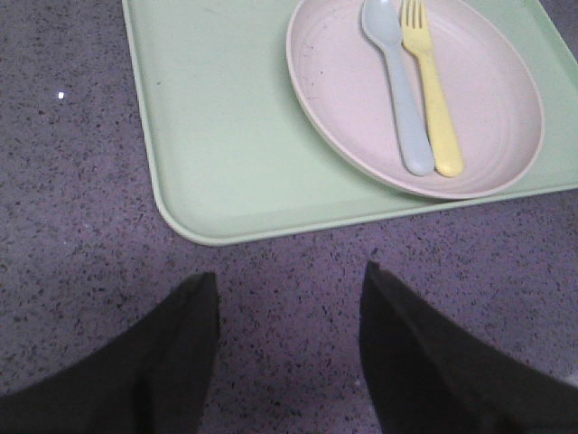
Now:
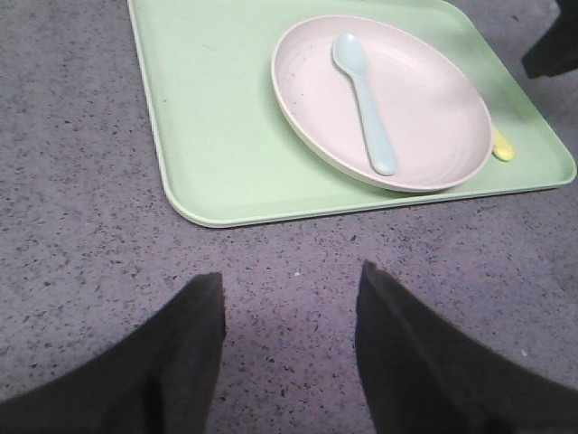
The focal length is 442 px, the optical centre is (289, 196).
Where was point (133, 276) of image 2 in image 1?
[118, 306]
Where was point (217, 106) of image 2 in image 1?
[219, 88]
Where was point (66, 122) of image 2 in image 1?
[40, 113]
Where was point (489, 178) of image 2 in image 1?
[532, 173]
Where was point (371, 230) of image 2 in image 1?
[395, 240]
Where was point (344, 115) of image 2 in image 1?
[368, 97]
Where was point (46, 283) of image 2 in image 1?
[16, 319]
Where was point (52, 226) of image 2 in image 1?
[24, 247]
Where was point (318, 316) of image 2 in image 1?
[331, 348]
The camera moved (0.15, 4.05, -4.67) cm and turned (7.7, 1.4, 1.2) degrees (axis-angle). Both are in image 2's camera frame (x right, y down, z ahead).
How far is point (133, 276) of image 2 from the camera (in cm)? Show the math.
In image 1: (118, 306)
Lens distortion: small
With the camera's turn undone = (118, 306) rotated by (-7.7, -1.4, -1.2) degrees = (101, 377)
Parallax in y = 377 - 276 = 101 px
Pixels from centre = 377 - 196 = 181 px
Depth = (focal length * move down - pixels from centre * move ahead) / parallax = (442 * 4.05 - 181 * (-4.67)) / 101 = (1790.1 - (-845.27)) / 101 = 2635.37 / 101 = 26.1 cm
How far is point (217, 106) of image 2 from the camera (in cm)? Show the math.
In image 1: (219, 88)
Lens distortion: small
With the camera's turn undone = (219, 88) rotated by (-7.7, -1.4, -1.2) degrees = (208, 151)
Parallax in y = 151 - 106 = 45 px
Pixels from centre = 151 - 196 = -45 px
Depth = (focal length * move down - pixels from centre * move ahead) / parallax = (442 * 4.05 - (-45) * (-4.67)) / 45 = (1790.1 - 210.15) / 45 = 1579.95 / 45 = 35.1 cm
